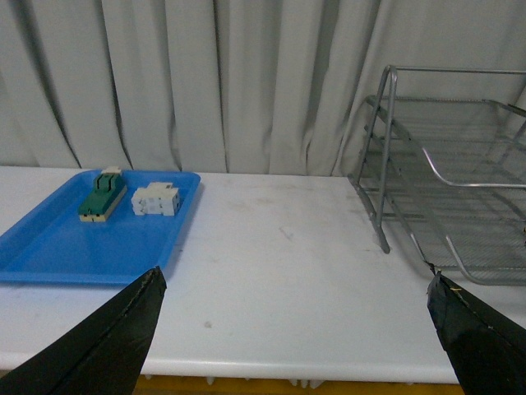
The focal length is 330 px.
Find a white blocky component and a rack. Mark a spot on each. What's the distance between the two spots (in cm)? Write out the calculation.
White blocky component: pixel (159, 197), depth ≈ 59.4 cm
Rack: pixel (475, 214), depth ≈ 64.3 cm
Offset in the image plane ≈ 60.7 cm
Depth offset = 64.3 - 59.4 = 4.9 cm
Total distance = sqrt(offset in the image plane^2 + depth offset^2) = sqrt(60.7^2 + 4.9^2) = 60.9 cm
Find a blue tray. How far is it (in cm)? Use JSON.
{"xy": [50, 247], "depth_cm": 52.4}
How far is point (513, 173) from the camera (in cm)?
63.9
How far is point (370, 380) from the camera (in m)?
0.363
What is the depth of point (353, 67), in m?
0.629
